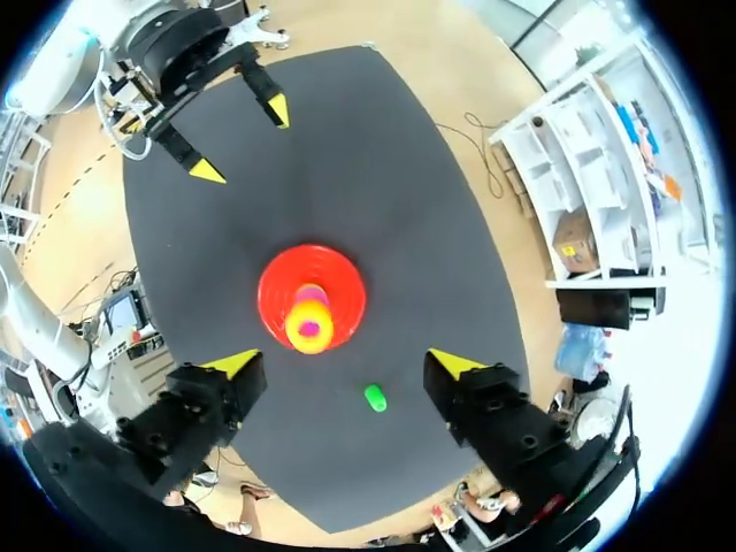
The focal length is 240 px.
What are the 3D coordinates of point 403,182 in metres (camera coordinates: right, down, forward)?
(0.091, -0.158, 0.421)

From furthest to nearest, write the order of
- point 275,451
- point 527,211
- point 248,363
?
point 527,211, point 275,451, point 248,363

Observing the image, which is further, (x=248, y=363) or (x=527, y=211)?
(x=527, y=211)

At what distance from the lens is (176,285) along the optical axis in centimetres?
34.7

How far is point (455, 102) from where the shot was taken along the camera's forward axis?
129.2cm

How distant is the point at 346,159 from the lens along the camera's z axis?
15.98 inches

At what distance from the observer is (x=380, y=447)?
1.305ft

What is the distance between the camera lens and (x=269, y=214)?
1.250 ft

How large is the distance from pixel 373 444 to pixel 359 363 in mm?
192

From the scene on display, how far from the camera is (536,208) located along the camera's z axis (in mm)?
1188

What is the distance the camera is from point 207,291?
0.358 meters

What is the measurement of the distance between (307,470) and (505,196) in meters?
1.689

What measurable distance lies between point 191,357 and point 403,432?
43.4 centimetres

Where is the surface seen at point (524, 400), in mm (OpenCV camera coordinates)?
(59, 45, 58)

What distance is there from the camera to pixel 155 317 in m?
0.336

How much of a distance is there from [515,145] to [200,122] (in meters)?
1.637

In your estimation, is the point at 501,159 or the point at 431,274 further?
the point at 501,159
